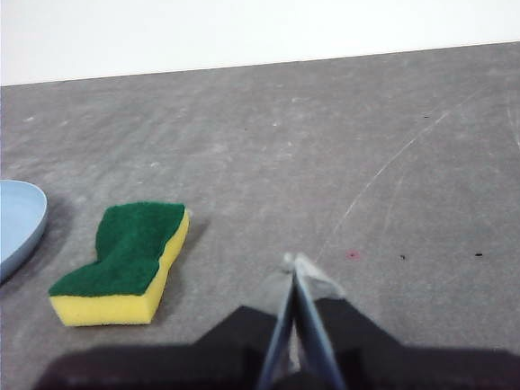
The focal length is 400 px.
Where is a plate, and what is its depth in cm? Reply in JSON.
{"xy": [22, 199], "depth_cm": 40.0}
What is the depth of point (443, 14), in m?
0.689
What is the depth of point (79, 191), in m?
0.440
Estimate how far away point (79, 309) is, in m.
0.259
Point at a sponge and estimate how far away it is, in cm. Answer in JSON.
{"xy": [117, 289], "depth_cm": 25.7}
